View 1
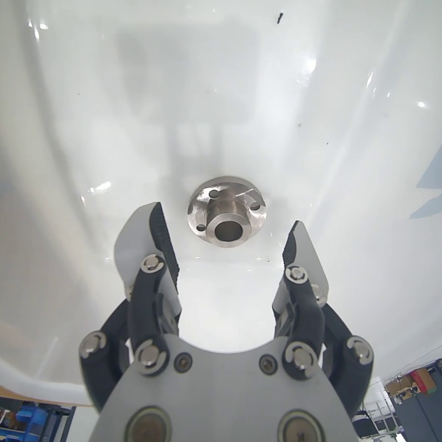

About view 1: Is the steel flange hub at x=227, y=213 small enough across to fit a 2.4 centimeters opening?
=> No.
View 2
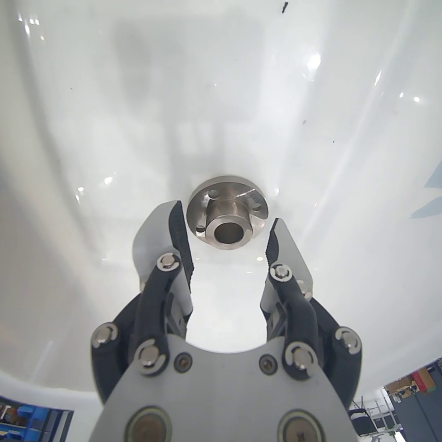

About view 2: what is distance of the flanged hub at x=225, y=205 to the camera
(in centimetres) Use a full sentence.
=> Seen from the camera, the flanged hub at x=225, y=205 lies at a depth of 12.6 centimeters.
